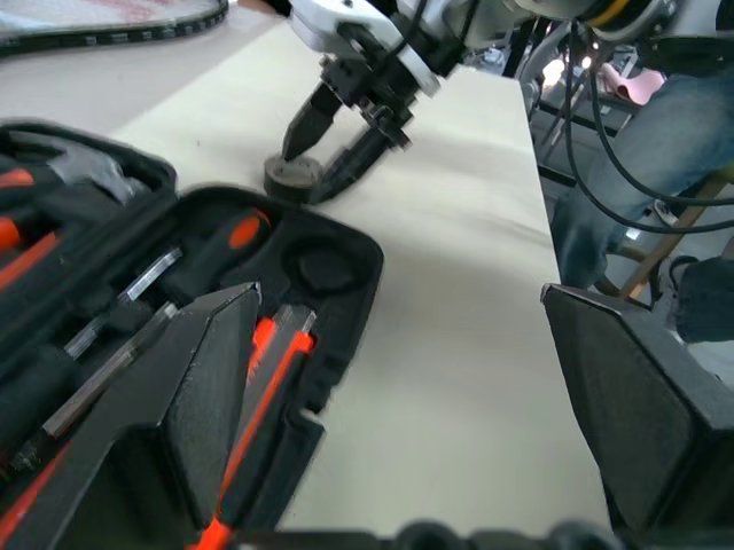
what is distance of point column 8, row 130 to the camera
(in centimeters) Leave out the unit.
28.9
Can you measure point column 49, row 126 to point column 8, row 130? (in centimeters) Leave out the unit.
2.3
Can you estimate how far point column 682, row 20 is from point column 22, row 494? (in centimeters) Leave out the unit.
39.4
